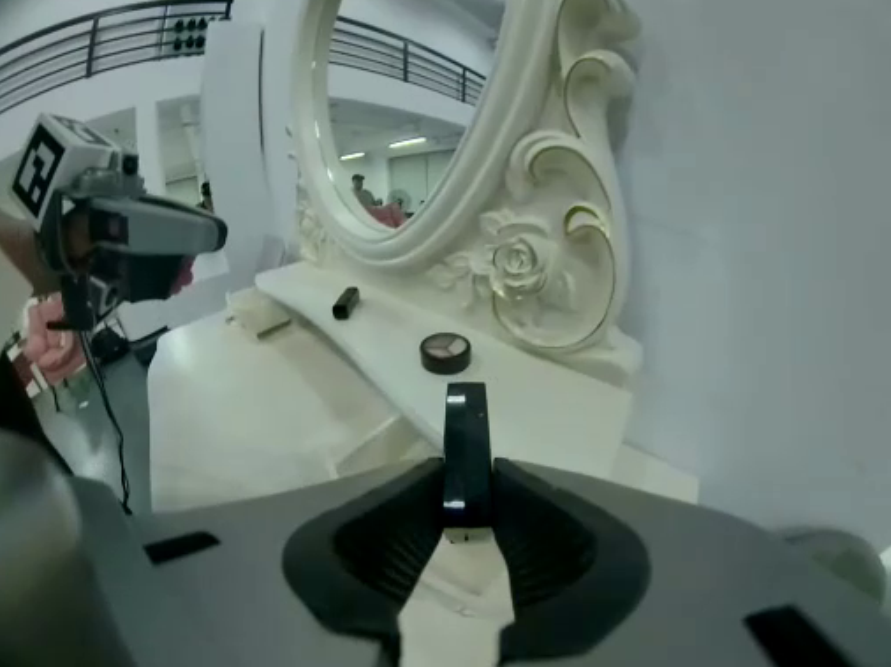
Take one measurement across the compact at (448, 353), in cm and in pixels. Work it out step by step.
Real size ≈ 4.4 cm
Opposite edges: (421, 353), (469, 353)
Size in pixels = 469 − 421 = 48 px
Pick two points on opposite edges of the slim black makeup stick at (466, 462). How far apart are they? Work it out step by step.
Real size ≈ 2.0 cm
Opposite edges: (444, 462), (492, 462)
Size in pixels = 492 − 444 = 48 px
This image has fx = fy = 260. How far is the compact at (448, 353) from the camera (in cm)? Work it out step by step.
Depth = focal length × real size / size in pixels = 260 × 4.4 / 48 = 23.8 cm
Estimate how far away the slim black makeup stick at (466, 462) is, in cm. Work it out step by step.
Depth = focal length × real size / size in pixels = 260 × 2.0 / 48 = 10.8 cm
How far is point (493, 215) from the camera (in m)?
0.238
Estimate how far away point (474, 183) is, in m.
0.225
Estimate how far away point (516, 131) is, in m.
0.184
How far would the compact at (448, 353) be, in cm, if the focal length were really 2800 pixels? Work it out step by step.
Depth = focal length × real size / size in pixels = 2800 × 4.4 / 48 = 256.7 cm
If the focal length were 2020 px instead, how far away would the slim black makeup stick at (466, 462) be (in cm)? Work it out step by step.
Depth = focal length × real size / size in pixels = 2020 × 2.0 / 48 = 84.2 cm
